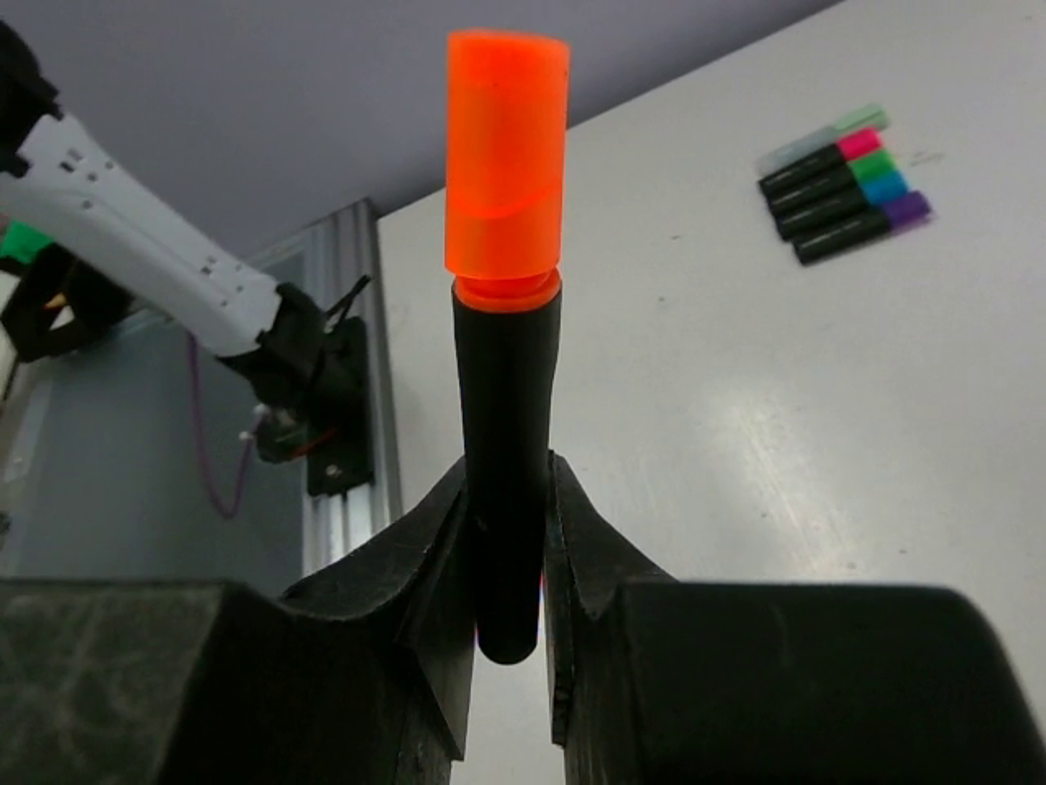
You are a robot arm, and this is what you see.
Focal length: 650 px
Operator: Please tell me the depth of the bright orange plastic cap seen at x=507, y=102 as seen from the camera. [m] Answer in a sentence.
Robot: Looking through the camera, the bright orange plastic cap seen at x=507, y=102 is about 0.079 meters away.
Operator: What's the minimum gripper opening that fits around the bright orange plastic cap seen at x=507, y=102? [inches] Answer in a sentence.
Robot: Side to side, the width of the bright orange plastic cap seen at x=507, y=102 is about 0.6 inches.
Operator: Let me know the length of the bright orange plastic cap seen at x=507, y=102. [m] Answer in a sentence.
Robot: The actual length of the bright orange plastic cap seen at x=507, y=102 is close to 0.032 meters.
